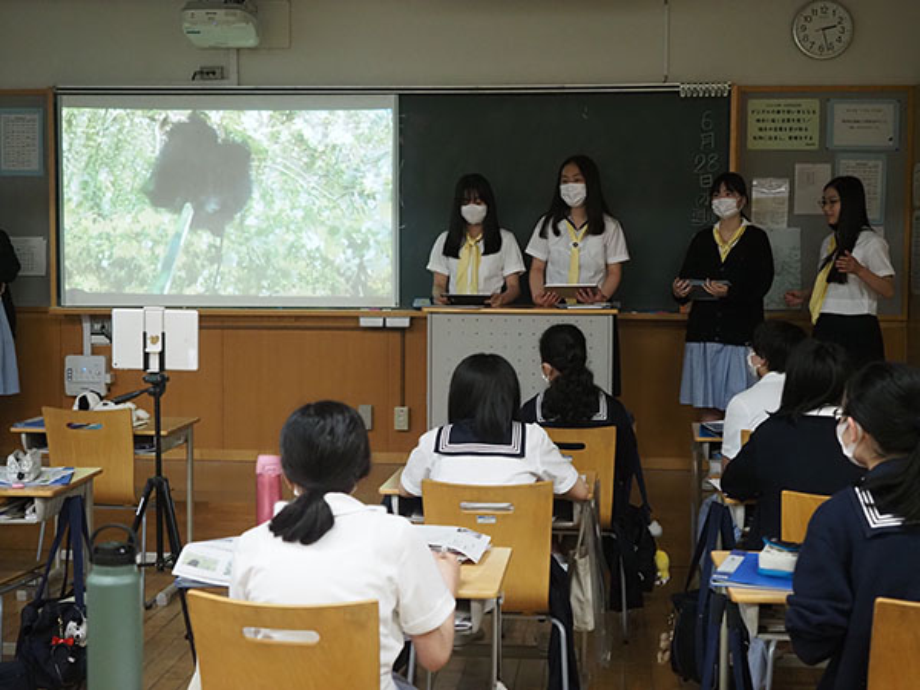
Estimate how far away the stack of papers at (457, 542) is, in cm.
262.7
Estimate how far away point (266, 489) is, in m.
2.350
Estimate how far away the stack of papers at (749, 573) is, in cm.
249.4
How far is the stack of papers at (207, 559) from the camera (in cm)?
237.7
